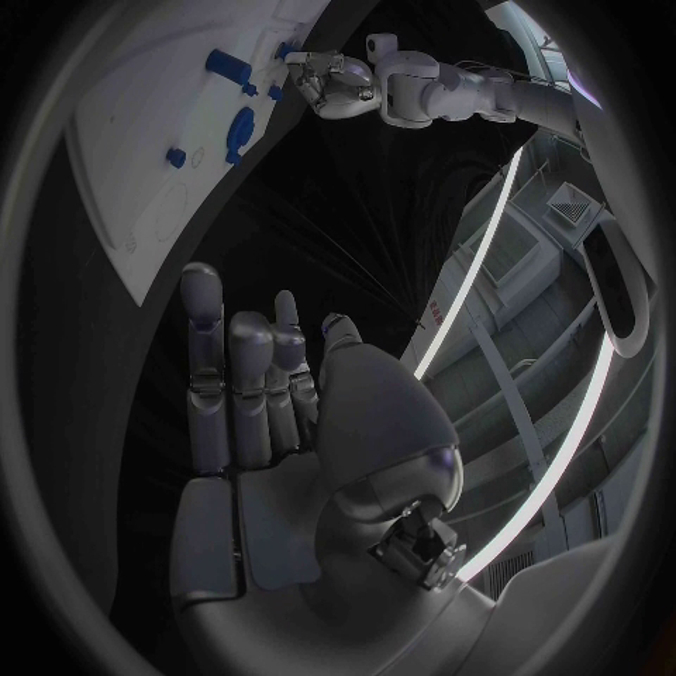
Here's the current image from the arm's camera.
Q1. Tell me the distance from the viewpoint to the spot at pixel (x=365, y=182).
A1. Roughly 74.6 centimetres.

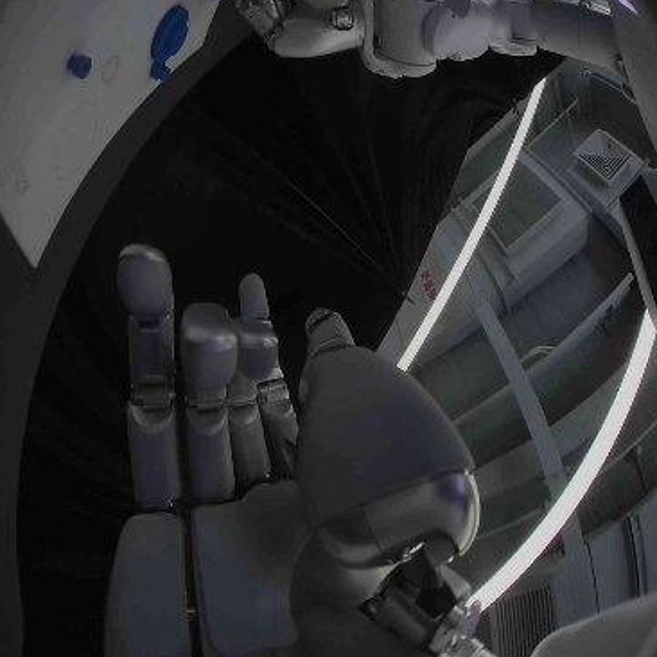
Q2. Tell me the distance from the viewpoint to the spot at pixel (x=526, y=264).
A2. Roughly 175.4 centimetres.

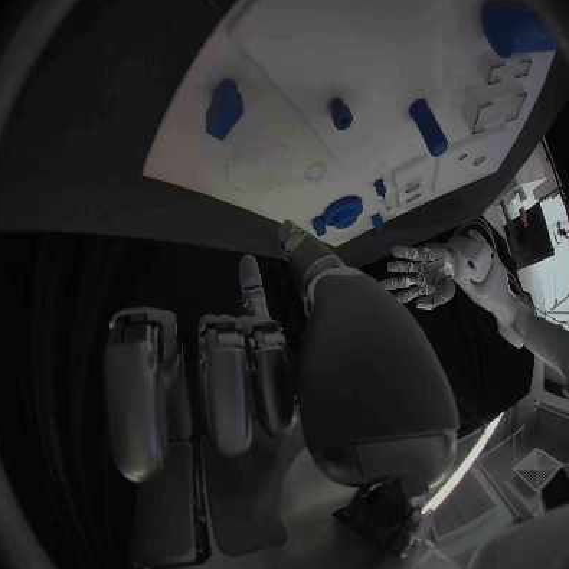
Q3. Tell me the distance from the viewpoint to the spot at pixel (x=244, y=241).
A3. Roughly 30.2 centimetres.

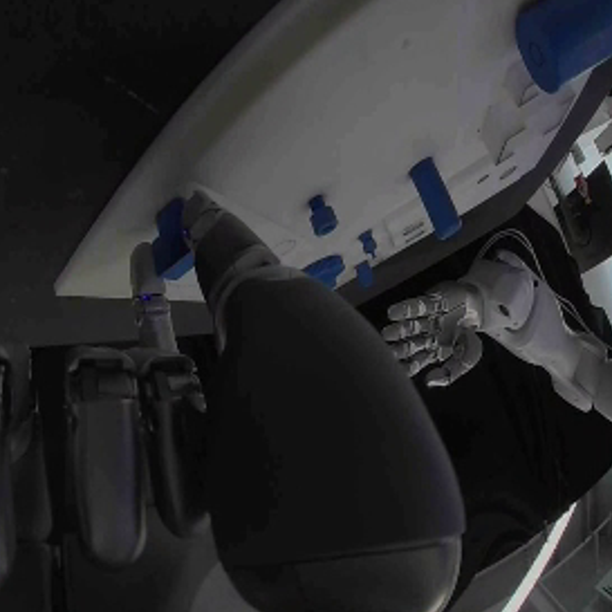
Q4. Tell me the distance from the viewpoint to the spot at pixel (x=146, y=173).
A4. Roughly 10.0 centimetres.

